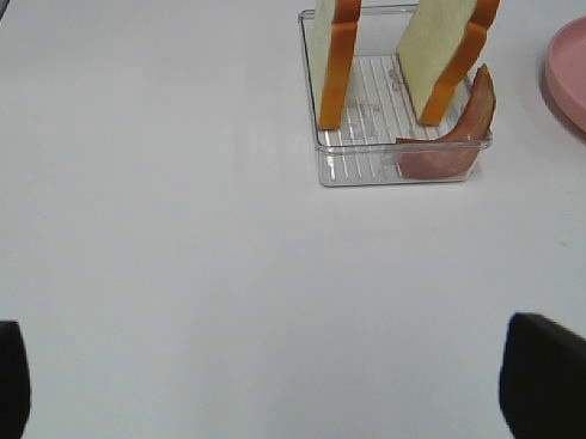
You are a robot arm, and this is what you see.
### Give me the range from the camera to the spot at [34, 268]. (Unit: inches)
16.9

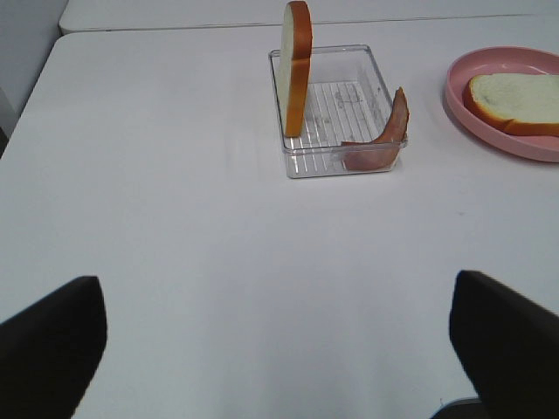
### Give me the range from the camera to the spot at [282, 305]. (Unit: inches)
15.2

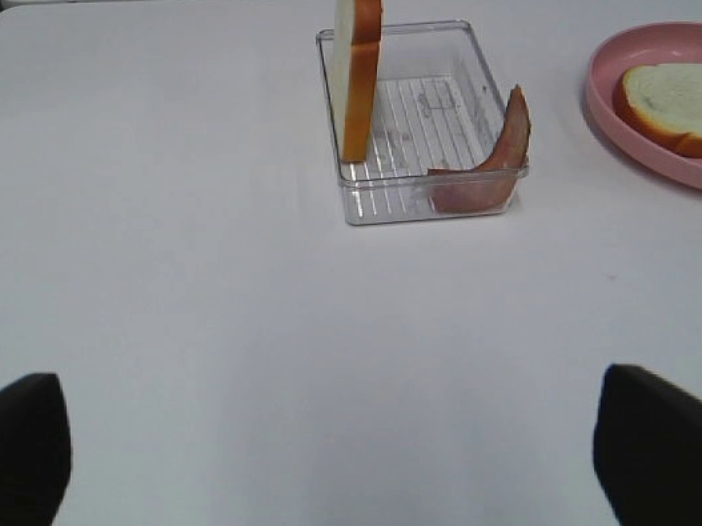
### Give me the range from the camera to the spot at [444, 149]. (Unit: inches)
21.3

